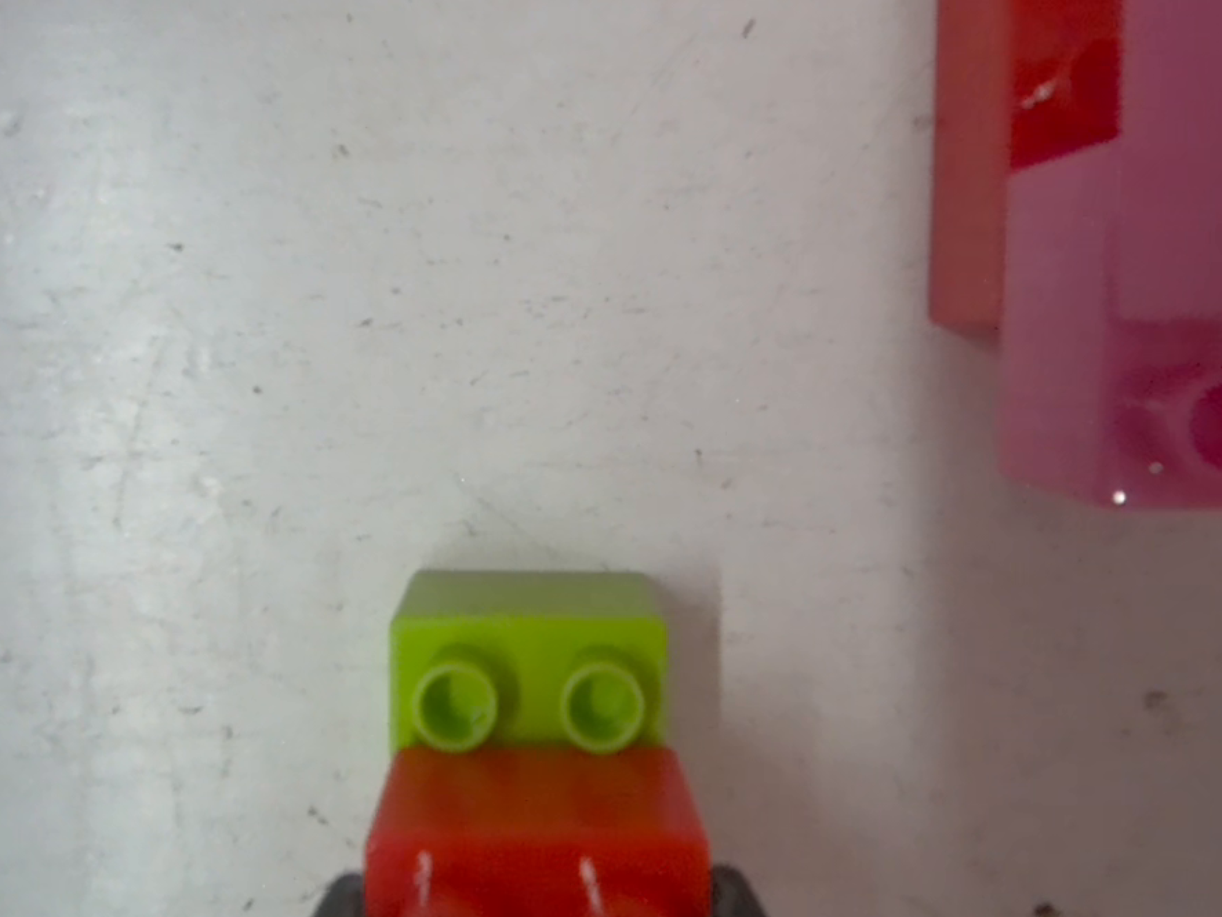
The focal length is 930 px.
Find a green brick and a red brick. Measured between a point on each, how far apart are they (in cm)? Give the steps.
Green brick: pixel (530, 665), depth ≈ 10.2 cm
Red brick: pixel (537, 837), depth ≈ 8.6 cm
Difference in the image plane ≈ 1.1 cm
Depth difference = 10.2 - 8.6 = 1.6 cm
Straight-line distance = sqrt(difference in the image plane^2 + depth difference^2) = sqrt(1.1^2 + 1.6^2) = 1.9 cm
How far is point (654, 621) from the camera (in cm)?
10.3
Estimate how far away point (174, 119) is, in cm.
11.8
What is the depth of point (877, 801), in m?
0.13
